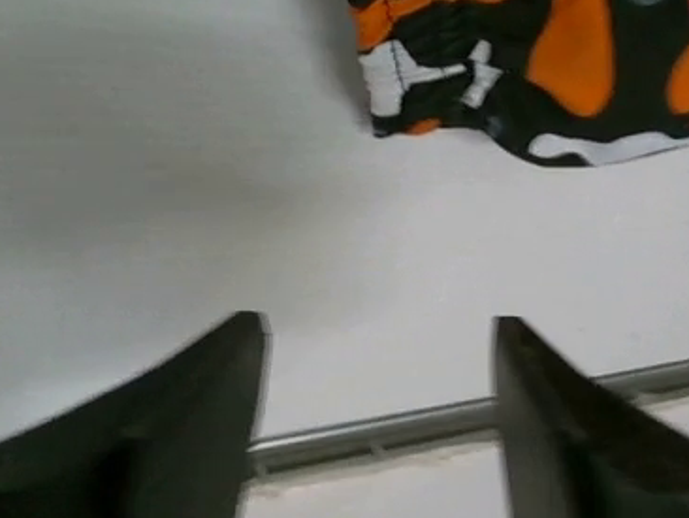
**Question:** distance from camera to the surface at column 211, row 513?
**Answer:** It's 11.9 cm away.

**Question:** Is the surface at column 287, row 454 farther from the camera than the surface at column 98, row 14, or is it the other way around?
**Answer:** The surface at column 287, row 454 is further.

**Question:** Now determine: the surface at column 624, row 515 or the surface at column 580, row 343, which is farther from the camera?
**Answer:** My answer is the surface at column 580, row 343.

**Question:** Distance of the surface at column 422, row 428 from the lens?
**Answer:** 32.3 cm or so.

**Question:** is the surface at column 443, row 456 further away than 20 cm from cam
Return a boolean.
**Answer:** True

